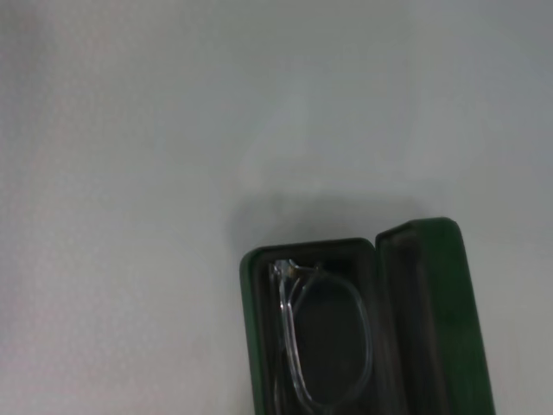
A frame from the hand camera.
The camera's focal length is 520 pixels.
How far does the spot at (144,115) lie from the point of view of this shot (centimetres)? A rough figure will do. approximately 24 cm
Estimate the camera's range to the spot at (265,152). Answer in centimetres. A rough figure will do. approximately 26 cm
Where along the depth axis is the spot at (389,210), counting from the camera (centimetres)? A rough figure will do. approximately 28 cm
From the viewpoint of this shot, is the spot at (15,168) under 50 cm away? yep
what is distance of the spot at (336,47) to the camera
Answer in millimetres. approximately 281 mm
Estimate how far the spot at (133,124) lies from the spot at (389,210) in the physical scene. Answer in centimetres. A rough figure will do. approximately 14 cm
